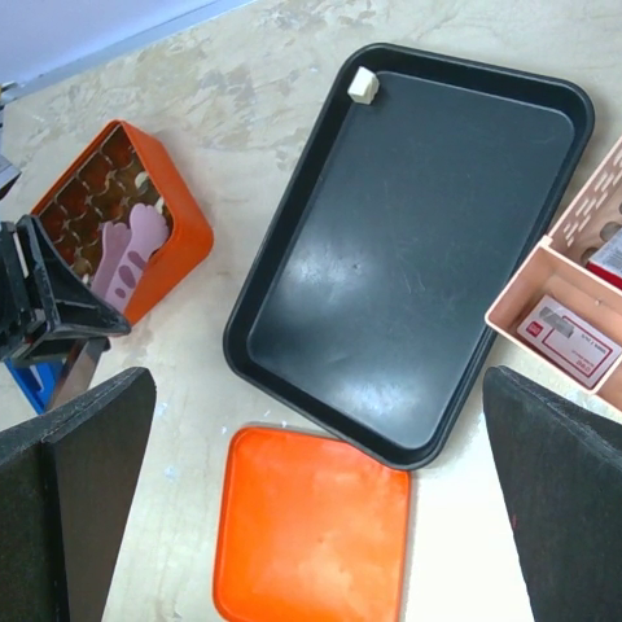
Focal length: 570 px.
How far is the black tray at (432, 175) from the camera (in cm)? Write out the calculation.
Real size ≈ 34.1 cm
Edges: (316, 420), (482, 65)
Size in the image = sqrt((482 - 316)^2 + (420 - 65)^2) = 392 px
Depth = focal length * real size / size in the image = 570 * 34.1 / 392 = 49.6 cm
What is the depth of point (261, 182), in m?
0.59
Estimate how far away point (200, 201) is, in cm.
62.8
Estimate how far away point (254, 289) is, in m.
0.56
